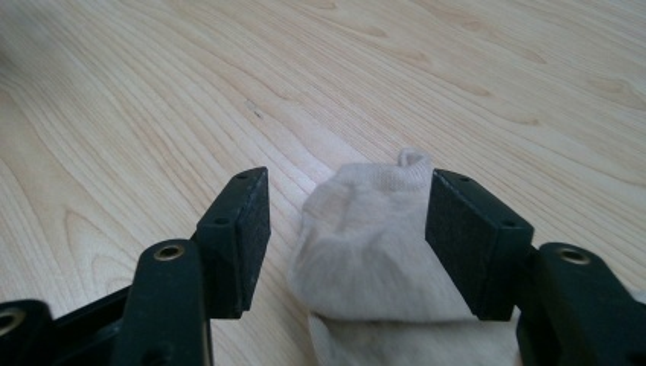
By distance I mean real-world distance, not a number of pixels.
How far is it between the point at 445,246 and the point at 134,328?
7.5cm

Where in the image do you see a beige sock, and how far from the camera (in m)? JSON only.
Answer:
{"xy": [374, 244], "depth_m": 0.145}

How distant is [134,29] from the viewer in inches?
9.31

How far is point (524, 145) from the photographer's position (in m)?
0.189

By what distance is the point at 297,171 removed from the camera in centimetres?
17.6

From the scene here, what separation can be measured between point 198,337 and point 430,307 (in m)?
0.108

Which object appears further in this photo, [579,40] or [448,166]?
[579,40]

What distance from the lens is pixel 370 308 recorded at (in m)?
0.134

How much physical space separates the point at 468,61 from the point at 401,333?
0.184 m

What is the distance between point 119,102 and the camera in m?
0.199

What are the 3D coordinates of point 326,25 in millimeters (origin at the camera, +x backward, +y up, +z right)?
(-245, 117, 3)

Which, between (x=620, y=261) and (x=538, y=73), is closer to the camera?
(x=620, y=261)

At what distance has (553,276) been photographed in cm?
6.1

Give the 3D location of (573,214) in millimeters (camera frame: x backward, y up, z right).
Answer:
(-166, -16, 127)

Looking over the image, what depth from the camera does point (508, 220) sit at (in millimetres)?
73

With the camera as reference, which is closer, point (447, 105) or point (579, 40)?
point (447, 105)

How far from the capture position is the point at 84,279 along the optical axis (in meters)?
0.143

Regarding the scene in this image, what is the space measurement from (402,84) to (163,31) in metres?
0.174
